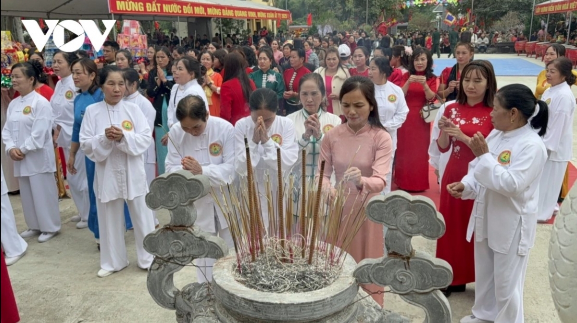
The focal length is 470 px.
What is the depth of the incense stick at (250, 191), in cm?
140.7
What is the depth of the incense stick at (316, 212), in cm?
139.6
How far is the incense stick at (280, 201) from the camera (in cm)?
145.7
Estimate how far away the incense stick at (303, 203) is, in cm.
145.5
